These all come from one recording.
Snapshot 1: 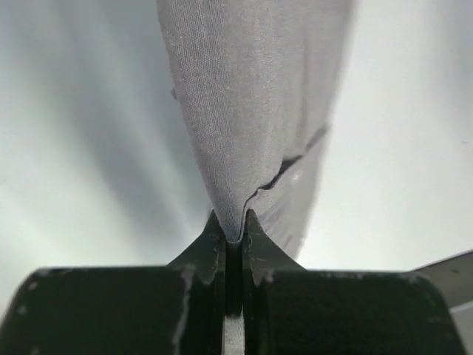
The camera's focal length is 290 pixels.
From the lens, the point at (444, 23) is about 10.7 inches away.
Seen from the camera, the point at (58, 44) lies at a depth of 9.3 inches.
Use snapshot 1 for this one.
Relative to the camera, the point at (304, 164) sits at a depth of 12.3 inches.
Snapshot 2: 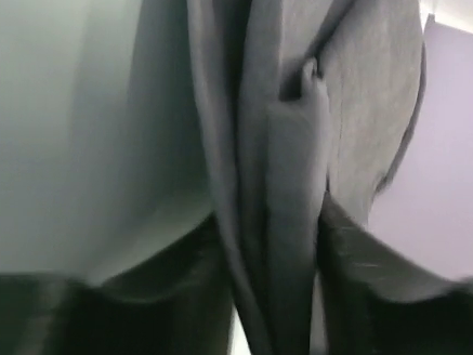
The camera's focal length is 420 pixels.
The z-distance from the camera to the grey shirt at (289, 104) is 4.3 inches.
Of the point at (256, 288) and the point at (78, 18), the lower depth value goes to the point at (78, 18).
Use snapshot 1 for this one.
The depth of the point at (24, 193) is 11.3 inches.
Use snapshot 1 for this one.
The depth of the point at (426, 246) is 15.9 inches.
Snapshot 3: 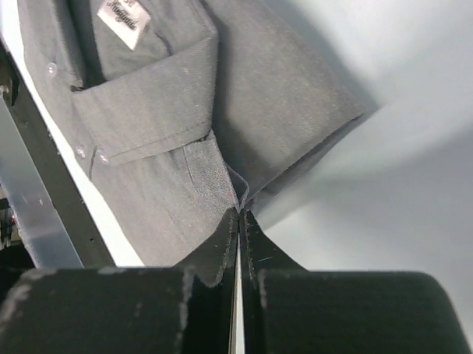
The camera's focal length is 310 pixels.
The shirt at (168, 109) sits 7.5 inches from the camera.
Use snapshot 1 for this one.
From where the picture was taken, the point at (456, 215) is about 15.1 inches away.
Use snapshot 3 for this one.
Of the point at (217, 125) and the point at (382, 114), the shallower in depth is the point at (382, 114).
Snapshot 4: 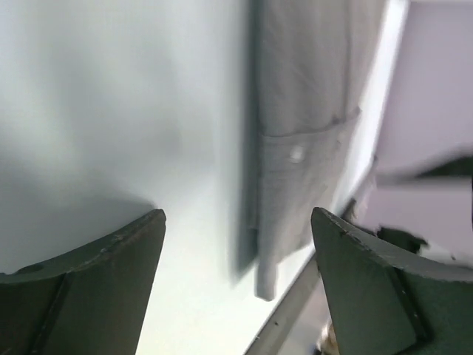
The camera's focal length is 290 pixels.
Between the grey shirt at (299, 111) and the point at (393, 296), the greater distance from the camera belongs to the grey shirt at (299, 111).
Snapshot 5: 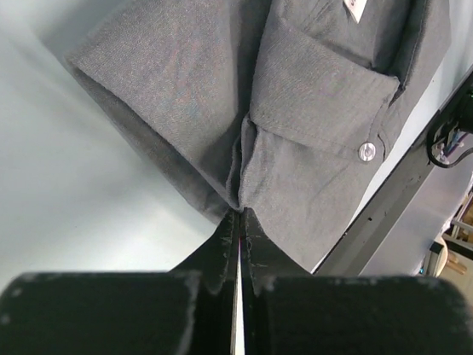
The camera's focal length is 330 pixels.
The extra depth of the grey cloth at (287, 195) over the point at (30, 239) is 2.4 inches.
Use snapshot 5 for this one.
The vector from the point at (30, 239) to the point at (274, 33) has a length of 5.2 inches.
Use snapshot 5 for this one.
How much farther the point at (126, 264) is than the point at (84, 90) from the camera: 1.8 inches.
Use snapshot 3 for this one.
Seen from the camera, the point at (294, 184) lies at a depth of 7.4 inches.
